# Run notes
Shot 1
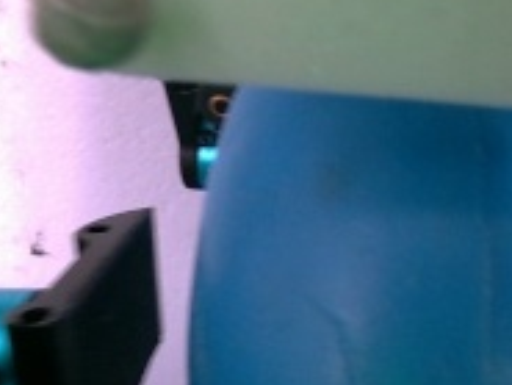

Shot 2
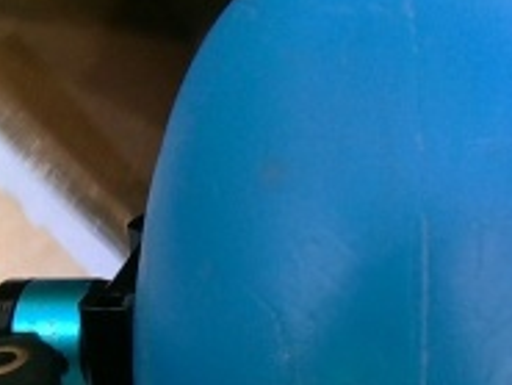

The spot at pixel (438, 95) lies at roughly 7.1 cm from the camera.
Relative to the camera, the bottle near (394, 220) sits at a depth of 6.7 cm.
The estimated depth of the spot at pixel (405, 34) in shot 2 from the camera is 7.4 cm.
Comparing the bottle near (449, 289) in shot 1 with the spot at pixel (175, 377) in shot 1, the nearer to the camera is the bottle near (449, 289) in shot 1.
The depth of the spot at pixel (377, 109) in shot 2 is 7.1 cm.
